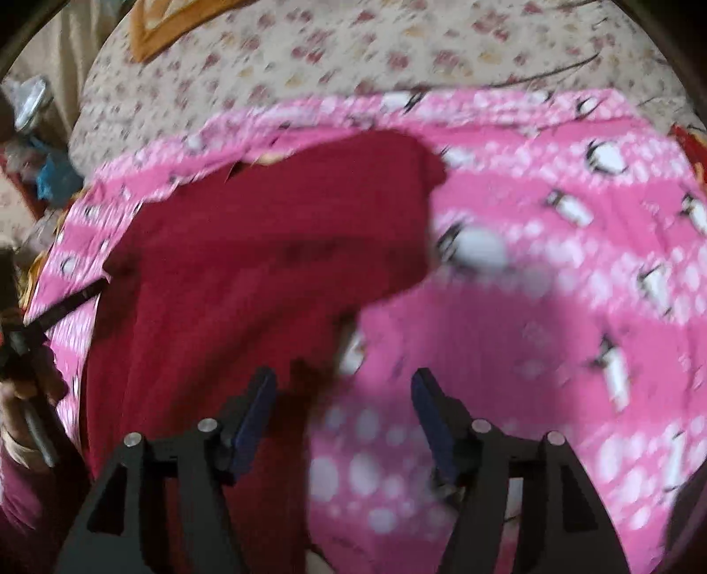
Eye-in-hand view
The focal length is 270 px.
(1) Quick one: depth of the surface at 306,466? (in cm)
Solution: Roughly 12.5 centimeters
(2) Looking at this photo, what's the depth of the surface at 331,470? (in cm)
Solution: Roughly 12.1 centimeters
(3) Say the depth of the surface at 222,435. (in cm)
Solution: Roughly 6.8 centimeters
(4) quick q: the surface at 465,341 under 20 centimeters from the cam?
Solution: Yes
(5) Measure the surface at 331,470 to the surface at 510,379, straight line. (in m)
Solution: Roughly 0.103 meters
